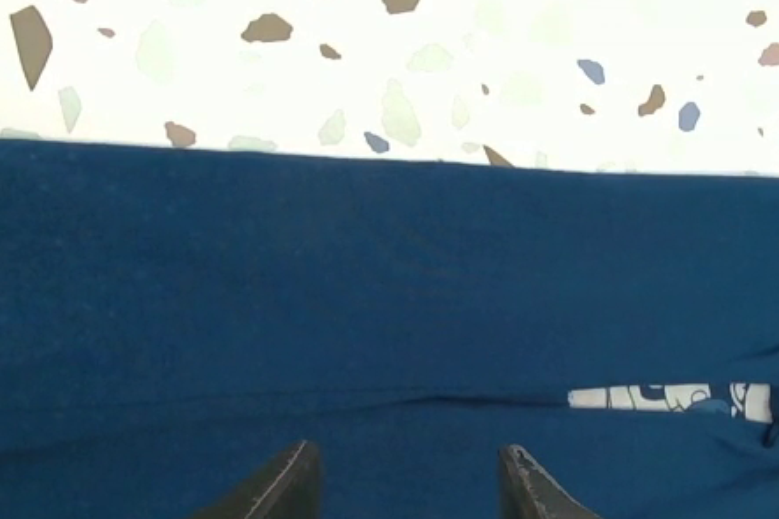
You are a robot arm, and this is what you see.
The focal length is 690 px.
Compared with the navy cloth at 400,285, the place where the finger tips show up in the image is lower.
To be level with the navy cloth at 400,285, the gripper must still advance 12 centimeters.
